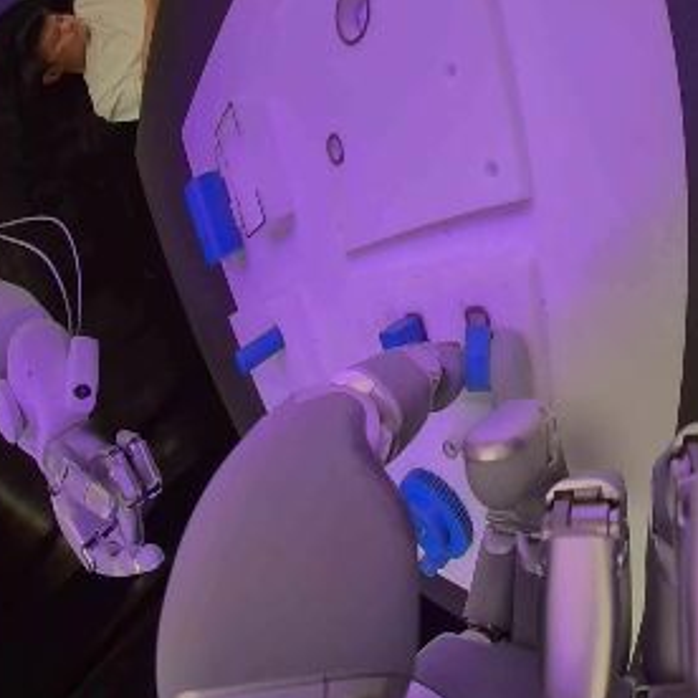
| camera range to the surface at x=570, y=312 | 0.107 meters |
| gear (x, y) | x=438, y=519 |
